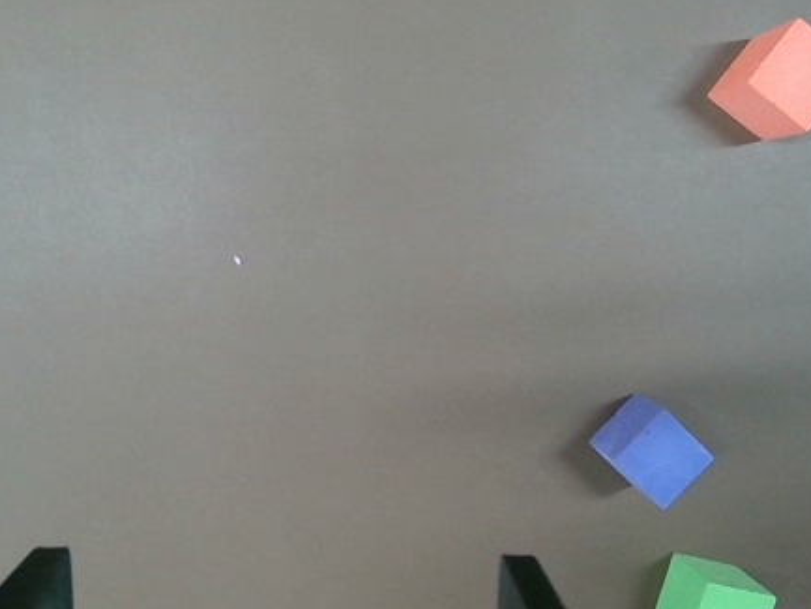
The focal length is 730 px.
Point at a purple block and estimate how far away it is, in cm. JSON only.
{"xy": [656, 454], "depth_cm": 57.9}
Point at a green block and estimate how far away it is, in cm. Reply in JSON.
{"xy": [714, 608], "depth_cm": 59.7}
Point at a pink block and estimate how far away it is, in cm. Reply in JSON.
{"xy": [789, 74], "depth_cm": 53.9}
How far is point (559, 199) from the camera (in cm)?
61.3
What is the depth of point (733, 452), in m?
0.640
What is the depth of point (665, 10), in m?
0.595
